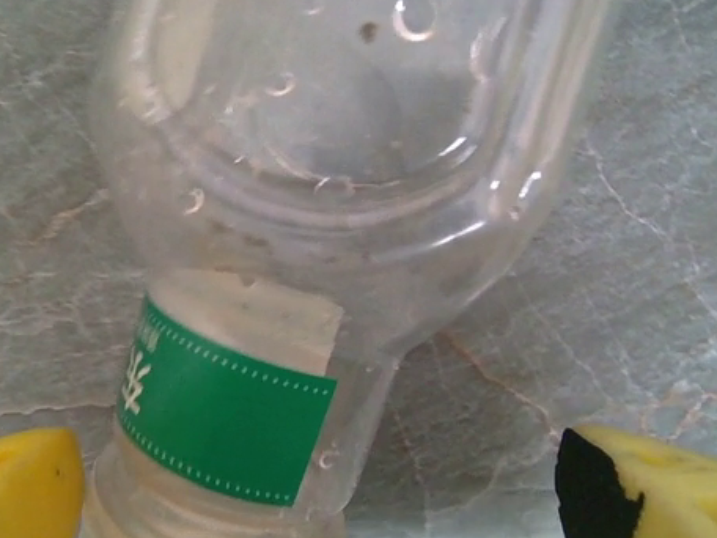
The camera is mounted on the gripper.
In the camera's picture, would you move the gripper up or down to point at the green label?
A) down
B) up
B)
How big is the sideways gap from the hand to the green label, and which way?
left 0.010 meters
please estimate depth for the green label
A) 0.075 meters
B) 0.038 meters
A)
